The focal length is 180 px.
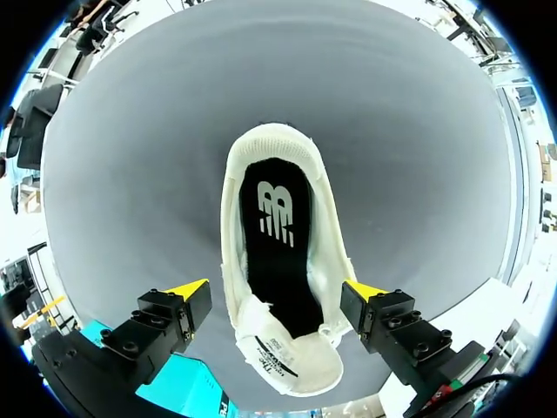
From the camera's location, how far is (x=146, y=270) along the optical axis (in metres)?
0.213

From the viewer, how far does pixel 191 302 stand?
7.9cm

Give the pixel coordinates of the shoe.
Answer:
[328, 252]

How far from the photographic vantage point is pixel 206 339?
0.229 meters

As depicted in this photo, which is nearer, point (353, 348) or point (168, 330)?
point (168, 330)

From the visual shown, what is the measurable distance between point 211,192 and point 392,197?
0.698 feet

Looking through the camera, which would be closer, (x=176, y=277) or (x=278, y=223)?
(x=278, y=223)

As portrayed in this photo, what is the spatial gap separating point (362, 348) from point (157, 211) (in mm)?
384

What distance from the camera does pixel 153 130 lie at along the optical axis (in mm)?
184

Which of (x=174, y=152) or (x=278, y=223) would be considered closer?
(x=278, y=223)

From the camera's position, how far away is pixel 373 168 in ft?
0.617

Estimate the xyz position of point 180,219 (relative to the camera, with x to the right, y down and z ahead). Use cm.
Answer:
(-11.6, 0.8, 20.0)

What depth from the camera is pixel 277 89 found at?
0.176 m

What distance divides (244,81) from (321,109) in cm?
9.6

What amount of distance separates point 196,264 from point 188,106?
7.76 inches

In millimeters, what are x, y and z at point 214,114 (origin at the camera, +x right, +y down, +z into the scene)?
(-72, -114, 181)

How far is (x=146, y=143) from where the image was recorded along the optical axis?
0.611ft

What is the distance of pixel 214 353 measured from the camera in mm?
235
